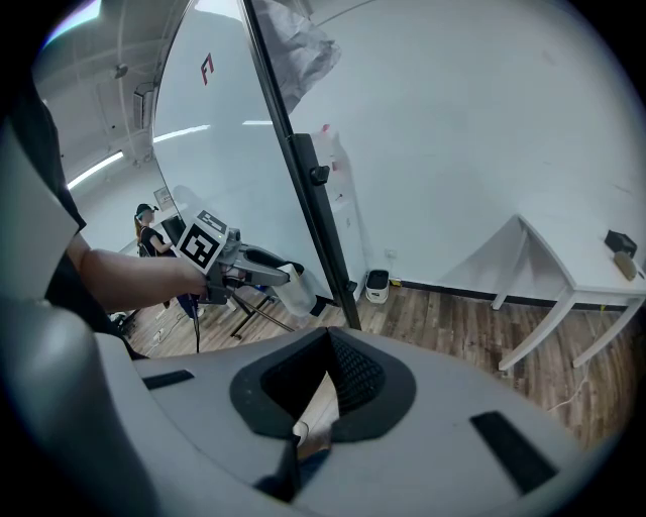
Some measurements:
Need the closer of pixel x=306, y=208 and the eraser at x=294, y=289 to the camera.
Pixel x=306, y=208
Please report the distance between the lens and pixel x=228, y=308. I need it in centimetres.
About 170.4cm
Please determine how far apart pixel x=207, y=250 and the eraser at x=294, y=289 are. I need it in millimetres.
About 173mm
